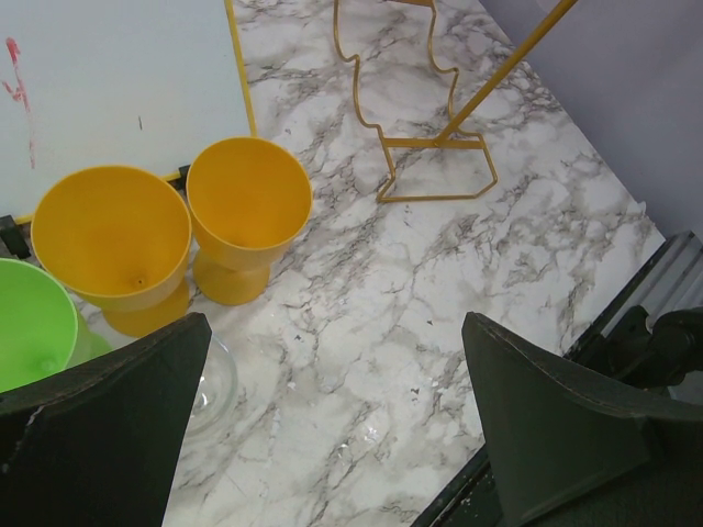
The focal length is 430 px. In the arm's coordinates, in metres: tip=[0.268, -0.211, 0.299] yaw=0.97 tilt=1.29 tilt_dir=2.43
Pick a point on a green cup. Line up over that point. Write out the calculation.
Green cup: pixel (47, 339)
Where the gripper would land: (242, 400)
Offset right in the picture ≈ -0.145 m
Offset up in the picture ≈ 0.029 m
Picture right, in the arm's axes = (cos(yaw), sin(yaw)) = (cos(0.97), sin(0.97)) = (0.565, 0.825)
Picture up, in the arm's axes = (-sin(yaw), cos(yaw)) = (-0.825, 0.565)
Move = offset right × picture right + offset up × picture up = -0.145 × (0.565, 0.825) + 0.029 × (-0.825, 0.565) = (-0.106, -0.103) m
Goal = tip + move = (0.268, -0.211) + (-0.106, -0.103) = (0.162, -0.314) m
Distance to move = √((-0.106)² + (-0.103)²) = 0.148 m
Lined up already (within 0.02 m)? 0.148 ≥ 0.02, so no
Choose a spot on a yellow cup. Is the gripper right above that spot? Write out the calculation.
Yellow cup: pixel (249, 191)
Where the gripper would land: (242, 400)
Offset right in the picture ≈ -0.022 m
Offset up in the picture ≈ 0.149 m
Picture right, in the arm's axes = (cos(yaw), sin(yaw)) = (cos(0.97), sin(0.97)) = (0.565, 0.825)
Picture up, in the arm's axes = (-sin(yaw), cos(yaw)) = (-0.825, 0.565)
Move = offset right × picture right + offset up × picture up = -0.022 × (0.565, 0.825) + 0.149 × (-0.825, 0.565) = (-0.135, 0.066) m
Goal = tip + move = (0.268, -0.211) + (-0.135, 0.066) = (0.133, -0.145) m
Distance to move = √((-0.135)² + 0.066²) = 0.150 m
Lined up (within 0.02 m)? 0.150 ≥ 0.02, so no
